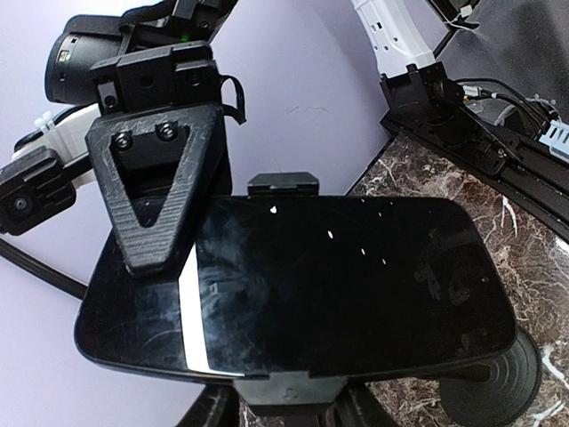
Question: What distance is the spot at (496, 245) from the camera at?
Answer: ~286 millimetres.

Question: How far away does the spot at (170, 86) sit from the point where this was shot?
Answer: ~127 millimetres.

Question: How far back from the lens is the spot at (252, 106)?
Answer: ~535 millimetres.

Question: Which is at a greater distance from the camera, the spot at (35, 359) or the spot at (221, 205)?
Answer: The spot at (35, 359).

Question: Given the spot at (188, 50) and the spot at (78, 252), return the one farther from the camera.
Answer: The spot at (78, 252).

